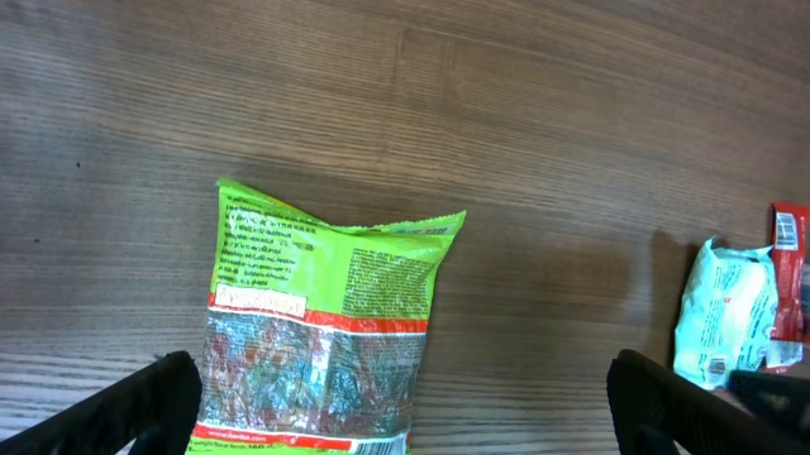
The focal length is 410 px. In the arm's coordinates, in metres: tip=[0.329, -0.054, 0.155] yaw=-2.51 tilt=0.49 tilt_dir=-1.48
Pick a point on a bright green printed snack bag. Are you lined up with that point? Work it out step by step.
Bright green printed snack bag: pixel (329, 329)
Where the gripper would land: (337, 279)
Offset right in the picture ≈ -0.004 m
Offset up in the picture ≈ -0.029 m
Picture right, in the arm's axes = (cos(yaw), sin(yaw)) = (cos(-2.51), sin(-2.51)) = (-0.807, -0.590)
Picture up, in the arm's axes = (-sin(yaw), cos(yaw)) = (0.590, -0.807)
Move = offset right × picture right + offset up × picture up = -0.004 × (-0.807, -0.590) + (-0.029) × (0.590, -0.807) = (-0.014, 0.026) m
Goal = tip + move = (0.329, -0.054) + (-0.014, 0.026) = (0.315, -0.028) m
Length of the move = √((-0.014)² + 0.026²) = 0.030 m
Lined up (within 0.02 m)? 0.030 ≥ 0.02, so no
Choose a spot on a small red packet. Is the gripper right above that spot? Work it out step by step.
Small red packet: pixel (791, 252)
Where the gripper would land: (337, 279)
Offset right in the picture ≈ 0.403 m
Offset up in the picture ≈ 0.006 m
Picture right, in the arm's axes = (cos(yaw), sin(yaw)) = (cos(-2.51), sin(-2.51)) = (-0.807, -0.590)
Picture up, in the arm's axes = (-sin(yaw), cos(yaw)) = (0.590, -0.807)
Move = offset right × picture right + offset up × picture up = 0.403 × (-0.807, -0.590) + 0.006 × (0.590, -0.807) = (-0.322, -0.243) m
Goal = tip + move = (0.329, -0.054) + (-0.322, -0.243) = (0.007, -0.297) m
Length of the move = √((-0.322)² + (-0.243)²) = 0.403 m
Lined up (within 0.02 m)? 0.403 ≥ 0.02, so no
